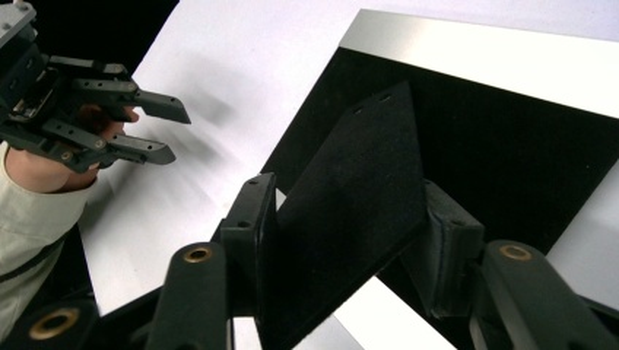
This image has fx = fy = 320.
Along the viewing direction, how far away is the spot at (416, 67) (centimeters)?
17.9
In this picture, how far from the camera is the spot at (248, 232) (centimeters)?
7.0
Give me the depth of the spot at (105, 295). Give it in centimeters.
29.4
